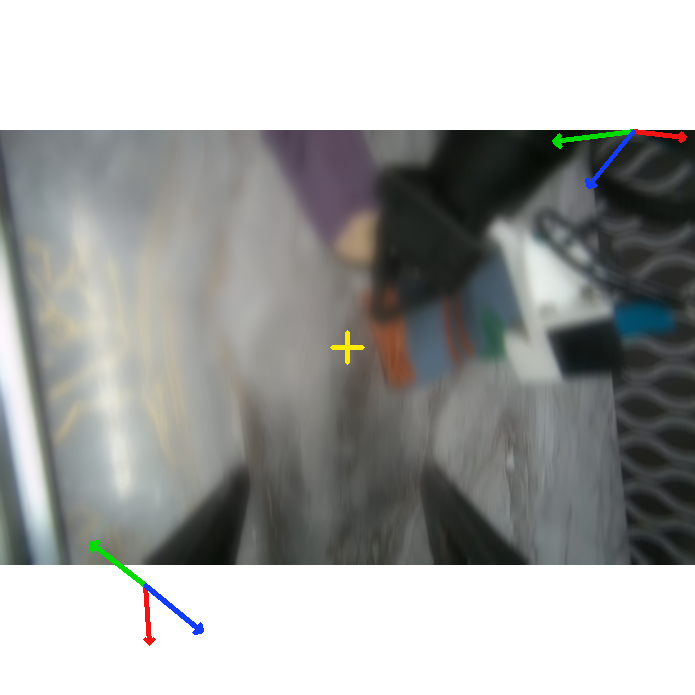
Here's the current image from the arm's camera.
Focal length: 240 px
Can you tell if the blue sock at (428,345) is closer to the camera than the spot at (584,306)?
no

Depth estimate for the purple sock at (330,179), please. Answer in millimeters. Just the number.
207

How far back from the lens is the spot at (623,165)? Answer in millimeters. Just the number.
415

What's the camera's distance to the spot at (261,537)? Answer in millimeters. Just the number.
176

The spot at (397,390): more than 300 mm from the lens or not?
no

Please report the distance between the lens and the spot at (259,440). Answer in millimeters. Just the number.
178

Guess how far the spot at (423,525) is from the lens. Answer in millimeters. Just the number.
237

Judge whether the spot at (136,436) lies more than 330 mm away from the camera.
no

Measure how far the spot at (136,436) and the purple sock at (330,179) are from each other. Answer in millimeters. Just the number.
226

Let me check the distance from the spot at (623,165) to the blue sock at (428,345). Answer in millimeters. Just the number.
524

